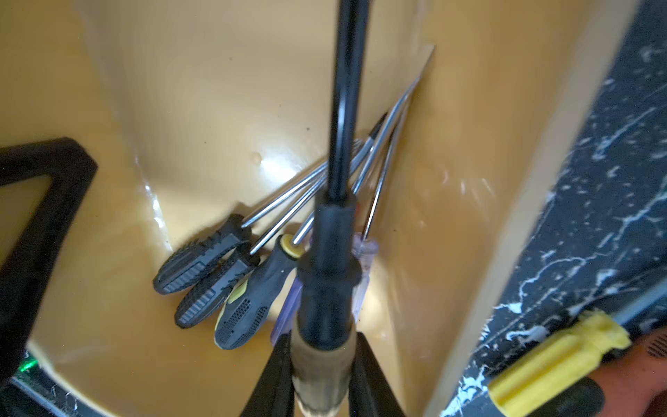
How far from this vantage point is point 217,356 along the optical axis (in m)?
0.142

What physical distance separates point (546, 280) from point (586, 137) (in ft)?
0.229

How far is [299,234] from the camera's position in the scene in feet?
0.397

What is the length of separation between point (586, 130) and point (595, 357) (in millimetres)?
102

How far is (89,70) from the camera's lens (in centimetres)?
9.8

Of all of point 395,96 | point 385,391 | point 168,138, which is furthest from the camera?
point 168,138

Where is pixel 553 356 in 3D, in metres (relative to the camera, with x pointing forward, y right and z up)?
(0.118, 0.116, -0.068)

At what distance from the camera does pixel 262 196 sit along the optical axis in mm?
128

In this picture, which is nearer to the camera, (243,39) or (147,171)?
(243,39)

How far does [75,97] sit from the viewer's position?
0.310ft

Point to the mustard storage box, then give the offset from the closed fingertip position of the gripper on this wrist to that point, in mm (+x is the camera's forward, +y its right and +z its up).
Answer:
(216, 90), offset (15, -51, 104)

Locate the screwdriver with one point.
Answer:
(327,253)

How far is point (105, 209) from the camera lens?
112 millimetres

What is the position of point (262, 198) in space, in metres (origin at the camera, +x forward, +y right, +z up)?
(0.128, -0.034, 0.007)

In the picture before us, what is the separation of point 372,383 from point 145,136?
14.3 centimetres

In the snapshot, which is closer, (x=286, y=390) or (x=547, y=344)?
(x=286, y=390)

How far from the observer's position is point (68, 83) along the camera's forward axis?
0.302 ft

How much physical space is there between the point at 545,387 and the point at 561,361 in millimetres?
15

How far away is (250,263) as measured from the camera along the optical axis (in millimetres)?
127
